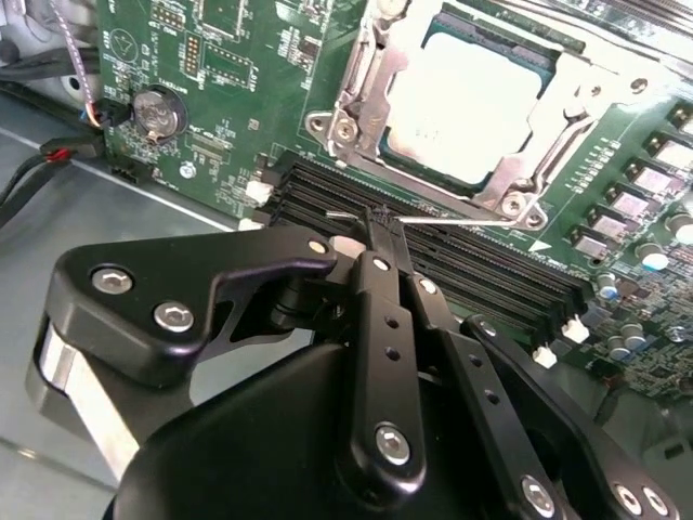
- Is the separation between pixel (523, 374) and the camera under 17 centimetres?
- yes
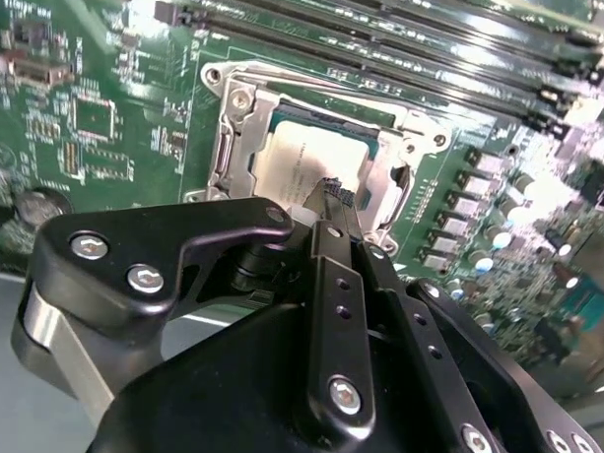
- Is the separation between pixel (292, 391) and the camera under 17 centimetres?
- yes
